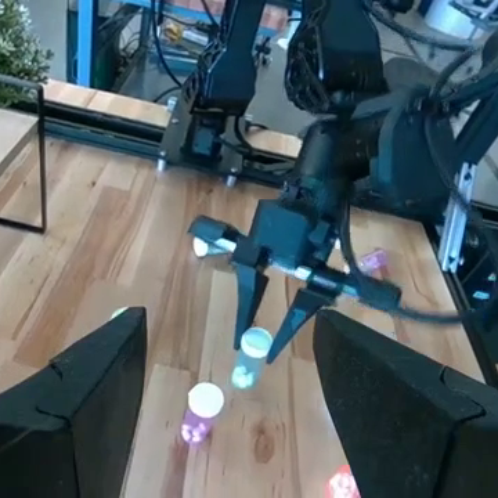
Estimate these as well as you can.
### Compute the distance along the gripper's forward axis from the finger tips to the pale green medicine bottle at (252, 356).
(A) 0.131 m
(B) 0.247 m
B

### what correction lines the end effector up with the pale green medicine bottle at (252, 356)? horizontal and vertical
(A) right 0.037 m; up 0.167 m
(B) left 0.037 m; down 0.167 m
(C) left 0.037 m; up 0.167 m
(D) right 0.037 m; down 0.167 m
D

